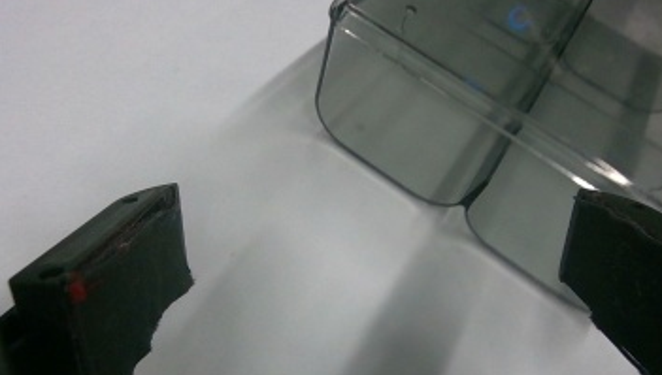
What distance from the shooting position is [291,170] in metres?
0.140

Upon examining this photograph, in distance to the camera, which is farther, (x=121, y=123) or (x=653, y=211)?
(x=121, y=123)

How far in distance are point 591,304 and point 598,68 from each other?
0.169m

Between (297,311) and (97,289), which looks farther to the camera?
(297,311)

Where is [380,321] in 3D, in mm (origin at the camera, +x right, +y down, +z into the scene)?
(14, 39, 119)

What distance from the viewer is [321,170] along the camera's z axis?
5.59 inches

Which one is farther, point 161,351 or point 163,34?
point 163,34

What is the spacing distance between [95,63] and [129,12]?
3.0 cm

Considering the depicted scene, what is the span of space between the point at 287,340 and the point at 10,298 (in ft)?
0.234

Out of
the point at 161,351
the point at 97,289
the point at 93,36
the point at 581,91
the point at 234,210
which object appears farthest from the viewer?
the point at 581,91

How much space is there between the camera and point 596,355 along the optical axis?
0.415ft

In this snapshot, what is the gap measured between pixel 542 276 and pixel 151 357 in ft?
0.395

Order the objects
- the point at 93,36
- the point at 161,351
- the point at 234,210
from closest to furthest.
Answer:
the point at 161,351 → the point at 234,210 → the point at 93,36

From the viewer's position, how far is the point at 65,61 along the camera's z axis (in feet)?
0.475

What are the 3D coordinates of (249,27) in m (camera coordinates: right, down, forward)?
(-0.034, -0.067, 0.172)

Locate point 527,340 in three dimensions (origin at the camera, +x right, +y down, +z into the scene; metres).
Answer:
(0.061, 0.047, 0.125)

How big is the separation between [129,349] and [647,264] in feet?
0.294

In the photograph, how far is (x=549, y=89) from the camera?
0.187 m

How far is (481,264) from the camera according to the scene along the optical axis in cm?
13.5

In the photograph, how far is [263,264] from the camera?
0.121 metres

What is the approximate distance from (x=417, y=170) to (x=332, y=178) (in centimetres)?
2.9

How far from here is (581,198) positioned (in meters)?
0.085

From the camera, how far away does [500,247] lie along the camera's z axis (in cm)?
13.7
